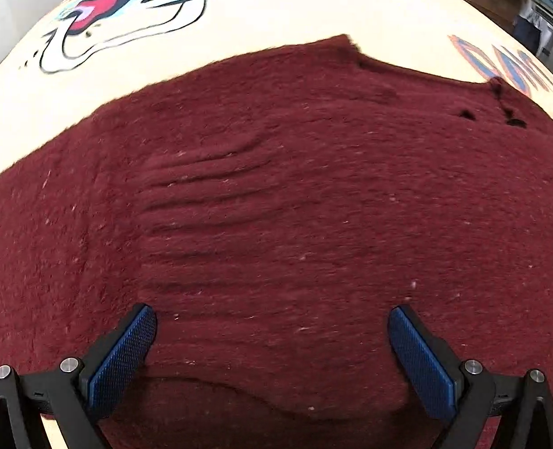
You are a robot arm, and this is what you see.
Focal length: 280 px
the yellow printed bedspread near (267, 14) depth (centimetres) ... 22
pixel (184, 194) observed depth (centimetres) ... 12
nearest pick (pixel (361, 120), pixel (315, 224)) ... pixel (315, 224)
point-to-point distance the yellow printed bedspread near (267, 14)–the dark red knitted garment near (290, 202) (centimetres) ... 23
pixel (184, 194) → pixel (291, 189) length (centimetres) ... 5
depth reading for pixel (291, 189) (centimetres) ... 12
